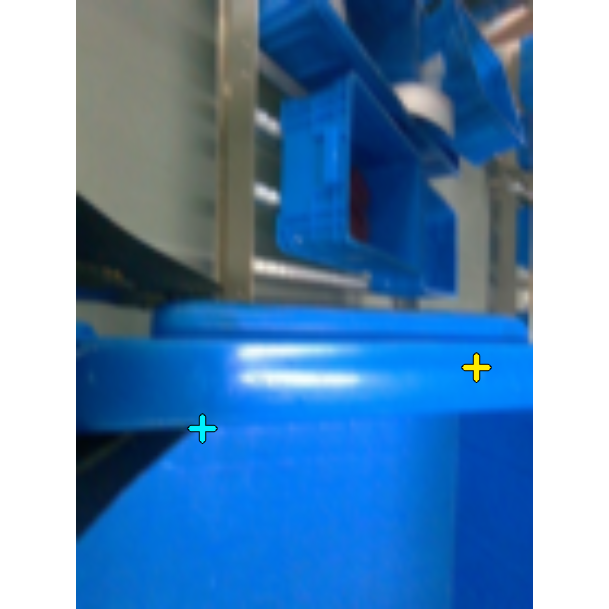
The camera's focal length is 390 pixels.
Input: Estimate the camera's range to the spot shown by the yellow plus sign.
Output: 8.6 cm
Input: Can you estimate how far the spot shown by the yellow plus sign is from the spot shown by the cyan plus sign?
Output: 17.1 cm
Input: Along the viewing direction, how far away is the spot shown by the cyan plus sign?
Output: 21.8 cm
